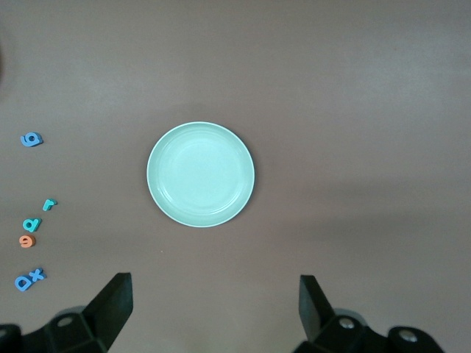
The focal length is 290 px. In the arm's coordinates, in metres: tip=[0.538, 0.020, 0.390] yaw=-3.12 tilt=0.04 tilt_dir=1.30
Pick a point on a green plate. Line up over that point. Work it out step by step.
Green plate: at (200, 165)
Going straight down, the gripper lands at: (231, 178)
Error right in the picture ≈ -0.059 m
Error up in the picture ≈ 0.025 m
Picture right, in the arm's axes = (cos(yaw), sin(yaw)) = (cos(-3.12), sin(-3.12)) = (-1.000, -0.022)
Picture up, in the arm's axes = (-sin(yaw), cos(yaw)) = (0.022, -1.000)
Move = error right · picture right + error up · picture up = -0.059 · (-1.000, -0.022) + 0.025 · (0.022, -1.000) = (0.060, -0.024) m
New position = tip + move = (0.538, 0.020) + (0.060, -0.024) = (0.598, -0.004) m
Distance to move = √(0.060² + (-0.024)²) = 0.065 m
Lined up before moving (within 0.02 m)? 0.065 ≥ 0.02, so no
